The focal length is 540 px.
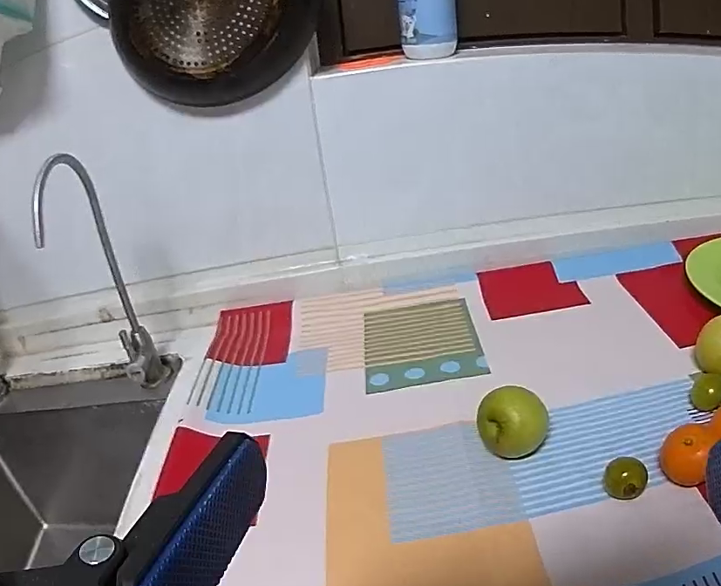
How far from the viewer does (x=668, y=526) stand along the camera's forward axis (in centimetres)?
26.1

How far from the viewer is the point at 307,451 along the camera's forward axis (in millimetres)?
397

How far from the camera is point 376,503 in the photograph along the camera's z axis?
13.28 inches

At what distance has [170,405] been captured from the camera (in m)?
0.474

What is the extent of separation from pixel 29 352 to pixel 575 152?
74.3cm

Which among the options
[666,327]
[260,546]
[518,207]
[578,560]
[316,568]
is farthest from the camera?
[518,207]

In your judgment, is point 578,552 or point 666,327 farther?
point 666,327

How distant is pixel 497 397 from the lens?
1.122 feet

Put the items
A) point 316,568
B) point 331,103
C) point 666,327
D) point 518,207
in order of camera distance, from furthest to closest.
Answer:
point 518,207 > point 331,103 > point 666,327 > point 316,568

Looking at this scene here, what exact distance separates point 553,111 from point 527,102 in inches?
1.23

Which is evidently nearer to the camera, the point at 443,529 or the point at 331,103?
the point at 443,529

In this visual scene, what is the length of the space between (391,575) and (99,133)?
522 millimetres

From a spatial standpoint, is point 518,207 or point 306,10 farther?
point 518,207

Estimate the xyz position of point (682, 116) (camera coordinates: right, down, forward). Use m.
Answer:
(0.363, -0.209, 0.515)

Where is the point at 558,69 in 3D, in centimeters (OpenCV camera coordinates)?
(19.9, -23.7, 50.0)

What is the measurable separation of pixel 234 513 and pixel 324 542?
24.2 centimetres

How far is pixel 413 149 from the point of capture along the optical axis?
1.789 feet

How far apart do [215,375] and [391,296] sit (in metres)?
0.209

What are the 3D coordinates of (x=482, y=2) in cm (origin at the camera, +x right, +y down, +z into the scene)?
(12.3, -33.0, 53.2)

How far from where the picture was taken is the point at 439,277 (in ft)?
1.929

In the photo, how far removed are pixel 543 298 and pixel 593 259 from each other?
0.094 metres

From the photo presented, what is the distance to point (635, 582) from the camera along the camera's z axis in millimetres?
236

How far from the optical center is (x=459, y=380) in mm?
440
